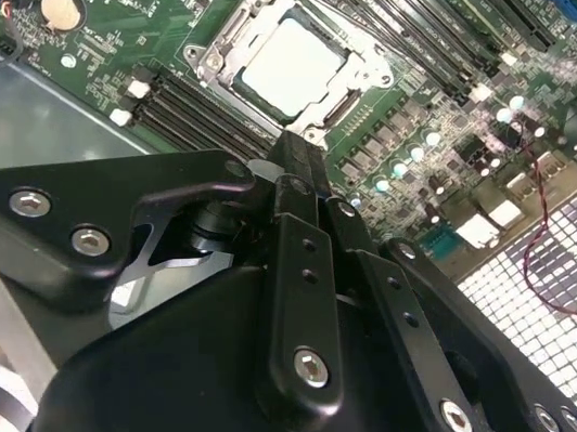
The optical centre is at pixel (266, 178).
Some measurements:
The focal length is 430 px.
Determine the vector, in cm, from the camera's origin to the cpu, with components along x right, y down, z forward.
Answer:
(1.3, -6.1, 23.5)
